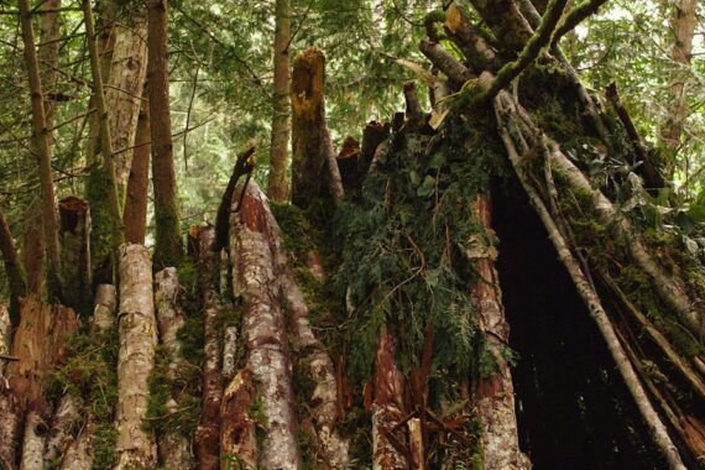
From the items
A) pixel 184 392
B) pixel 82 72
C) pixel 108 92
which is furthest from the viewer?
pixel 82 72

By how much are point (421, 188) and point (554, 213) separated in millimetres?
930

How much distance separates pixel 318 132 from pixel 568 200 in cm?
198

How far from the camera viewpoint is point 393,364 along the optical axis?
4633mm

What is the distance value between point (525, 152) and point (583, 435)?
1.96m

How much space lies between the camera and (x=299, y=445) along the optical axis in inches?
176

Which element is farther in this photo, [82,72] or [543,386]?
[82,72]

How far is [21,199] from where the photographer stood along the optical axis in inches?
334

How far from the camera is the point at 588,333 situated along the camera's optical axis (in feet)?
16.9

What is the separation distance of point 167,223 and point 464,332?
2837 millimetres

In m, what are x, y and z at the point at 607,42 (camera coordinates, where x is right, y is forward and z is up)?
(3.15, 9.58, 2.37)

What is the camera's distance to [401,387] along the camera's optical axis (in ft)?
14.8

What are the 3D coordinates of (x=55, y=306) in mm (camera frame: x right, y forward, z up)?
(-2239, 5680, -537)

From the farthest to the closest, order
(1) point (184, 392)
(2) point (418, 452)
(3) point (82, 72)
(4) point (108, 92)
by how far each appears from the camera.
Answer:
(3) point (82, 72), (4) point (108, 92), (1) point (184, 392), (2) point (418, 452)

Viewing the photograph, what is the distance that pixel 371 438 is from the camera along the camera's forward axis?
4444mm

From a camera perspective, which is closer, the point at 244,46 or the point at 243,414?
the point at 243,414

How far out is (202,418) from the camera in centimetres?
471

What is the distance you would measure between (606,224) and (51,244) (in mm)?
3971

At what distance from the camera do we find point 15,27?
11.2 m

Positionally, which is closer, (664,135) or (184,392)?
(184,392)

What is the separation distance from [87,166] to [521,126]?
4.39m

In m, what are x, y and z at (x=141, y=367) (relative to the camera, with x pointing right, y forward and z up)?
(-1.46, 5.21, -0.92)

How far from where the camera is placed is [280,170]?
27.9ft
